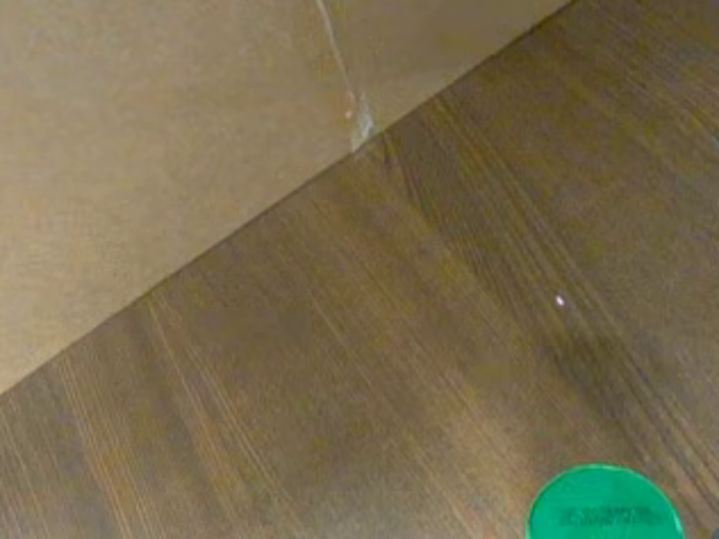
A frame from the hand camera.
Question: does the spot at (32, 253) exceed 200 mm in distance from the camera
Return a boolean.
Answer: true

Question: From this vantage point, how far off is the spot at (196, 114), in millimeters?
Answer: 462 mm

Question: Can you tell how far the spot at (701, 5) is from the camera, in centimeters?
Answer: 55.9 cm

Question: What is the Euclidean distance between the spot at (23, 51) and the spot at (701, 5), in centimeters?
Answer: 46.4 cm

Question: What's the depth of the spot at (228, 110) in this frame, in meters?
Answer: 0.474 m

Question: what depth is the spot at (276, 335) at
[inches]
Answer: 20.2 in

